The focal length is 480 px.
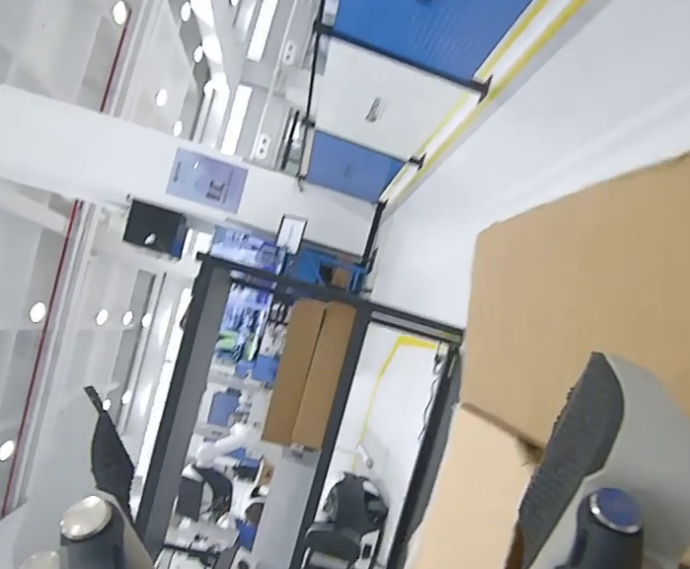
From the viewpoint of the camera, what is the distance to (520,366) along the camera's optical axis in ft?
0.822

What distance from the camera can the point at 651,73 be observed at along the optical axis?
1536 mm

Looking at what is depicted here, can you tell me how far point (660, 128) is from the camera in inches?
56.04

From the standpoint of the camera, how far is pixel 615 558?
57 mm

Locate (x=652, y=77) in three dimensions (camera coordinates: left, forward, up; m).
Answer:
(-0.993, 1.529, 0.657)

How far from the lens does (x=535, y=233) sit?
24.7 centimetres

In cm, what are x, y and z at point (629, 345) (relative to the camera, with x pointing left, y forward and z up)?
(-10.5, 16.9, -2.4)

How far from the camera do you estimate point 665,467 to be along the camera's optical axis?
6.5 centimetres

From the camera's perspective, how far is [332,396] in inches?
36.30

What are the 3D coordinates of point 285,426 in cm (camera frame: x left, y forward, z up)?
(11.6, 92.8, -29.4)

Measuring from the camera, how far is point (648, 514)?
64 millimetres

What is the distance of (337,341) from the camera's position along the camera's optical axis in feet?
3.082
